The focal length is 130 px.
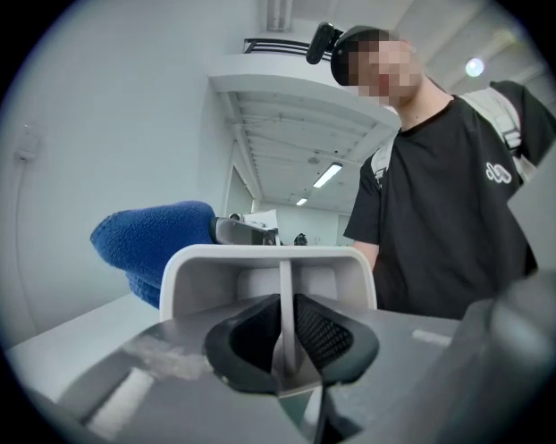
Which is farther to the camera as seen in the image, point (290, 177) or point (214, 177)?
point (290, 177)

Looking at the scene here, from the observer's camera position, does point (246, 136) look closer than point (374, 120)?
No

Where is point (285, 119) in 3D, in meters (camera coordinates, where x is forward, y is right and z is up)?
(1.564, 0.089, 1.377)

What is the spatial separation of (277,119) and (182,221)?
2.010 meters

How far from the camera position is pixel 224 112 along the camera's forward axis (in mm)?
1261

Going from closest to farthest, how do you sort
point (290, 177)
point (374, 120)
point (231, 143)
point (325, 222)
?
point (374, 120) < point (231, 143) < point (290, 177) < point (325, 222)

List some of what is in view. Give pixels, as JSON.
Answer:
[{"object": "cloth", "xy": [155, 240]}, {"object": "box", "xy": [281, 261]}]

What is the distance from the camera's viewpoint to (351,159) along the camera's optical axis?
2114 mm

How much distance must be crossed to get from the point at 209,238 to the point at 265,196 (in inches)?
167.49

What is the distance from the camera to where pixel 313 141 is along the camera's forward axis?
1.927 meters

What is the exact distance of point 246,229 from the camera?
14.7 centimetres

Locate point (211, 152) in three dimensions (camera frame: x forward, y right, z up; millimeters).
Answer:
(1241, -688, 720)

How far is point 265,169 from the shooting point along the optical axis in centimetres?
308.0

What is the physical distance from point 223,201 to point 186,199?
79.4 centimetres

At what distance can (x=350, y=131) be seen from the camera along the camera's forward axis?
1545mm

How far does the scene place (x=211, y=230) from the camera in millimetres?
108

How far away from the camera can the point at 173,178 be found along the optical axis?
2.630 ft

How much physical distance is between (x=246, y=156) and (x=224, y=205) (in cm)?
107.6
